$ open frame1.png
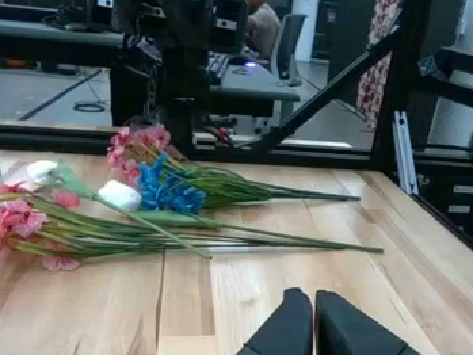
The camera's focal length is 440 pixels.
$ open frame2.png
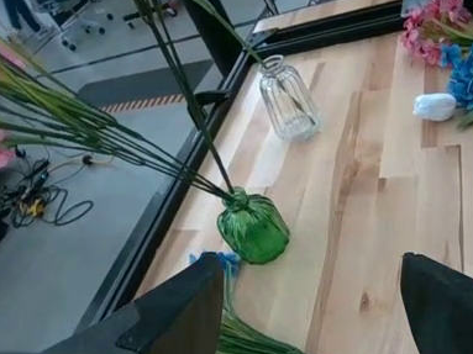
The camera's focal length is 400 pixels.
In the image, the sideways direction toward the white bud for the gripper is right.
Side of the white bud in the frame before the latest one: left.
